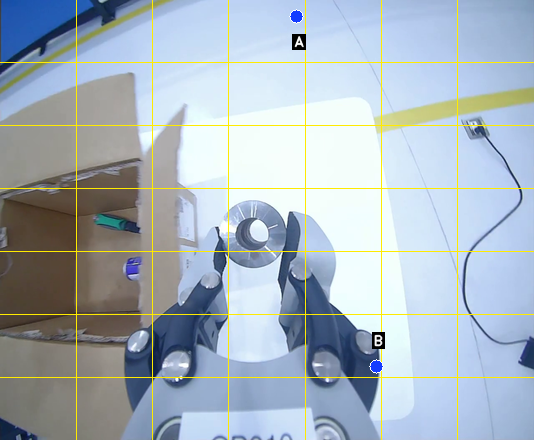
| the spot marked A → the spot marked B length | 185.6 centimeters |
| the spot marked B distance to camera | 6.5 centimeters |
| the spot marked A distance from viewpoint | 123.4 centimeters |
